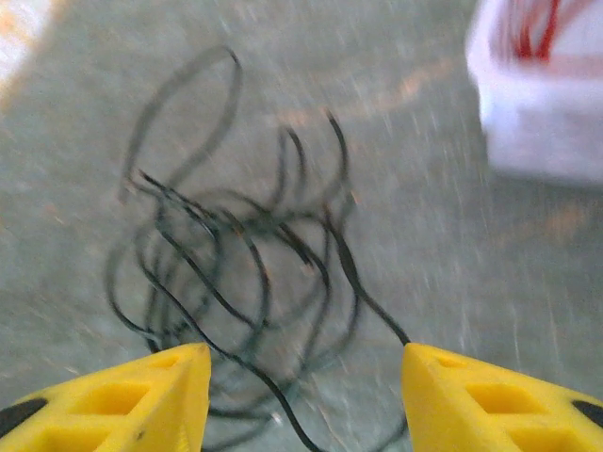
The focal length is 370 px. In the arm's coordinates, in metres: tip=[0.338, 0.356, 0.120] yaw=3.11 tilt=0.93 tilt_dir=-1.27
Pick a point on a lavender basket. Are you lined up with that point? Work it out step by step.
Lavender basket: pixel (542, 122)
Where the gripper would land if it went straight down: (388, 369)
Gap right in the image ~ 0.074 m
Gap up in the image ~ 0.080 m
Image right, in the arm's axes = (cos(yaw), sin(yaw)) = (cos(3.11), sin(3.11)) = (-1.000, 0.032)
Image up, in the arm's axes = (-sin(yaw), cos(yaw)) = (-0.032, -1.000)
Move = gap right * image right + gap up * image up = 0.074 * (-1.000, 0.032) + 0.080 * (-0.032, -1.000) = (-0.077, -0.078) m
Goal = tip + move = (0.338, 0.356) + (-0.077, -0.078) = (0.261, 0.278) m
Length of the move = sqrt((-0.077)**2 + (-0.078)**2) = 0.110 m
Lined up (within 0.02 m)? 0.110 >= 0.02, so no
